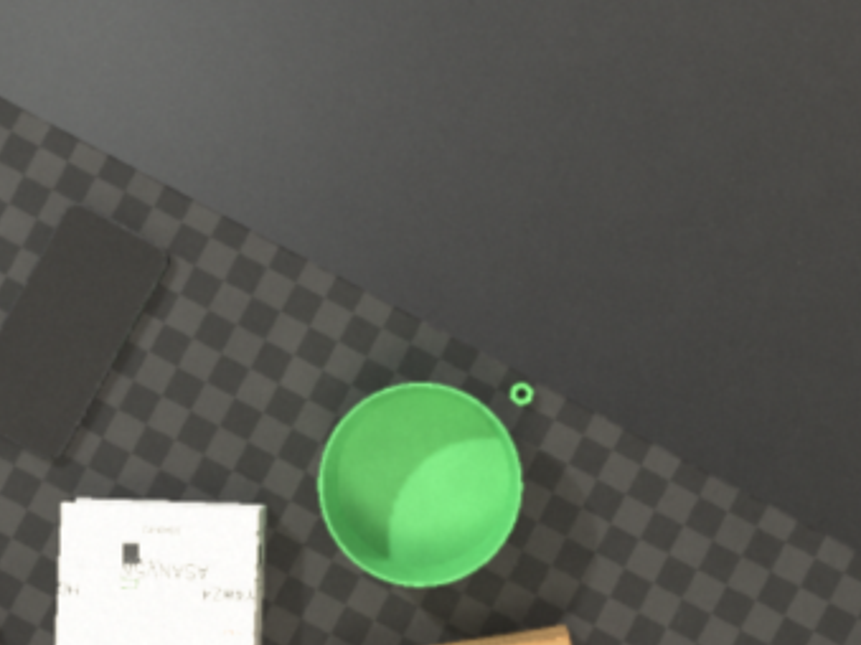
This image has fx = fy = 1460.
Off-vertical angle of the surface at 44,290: 90°
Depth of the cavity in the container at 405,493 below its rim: 4.4 centimetres
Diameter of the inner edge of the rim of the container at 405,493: 12.3 centimetres
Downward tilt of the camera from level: 87°
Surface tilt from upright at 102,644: 90°
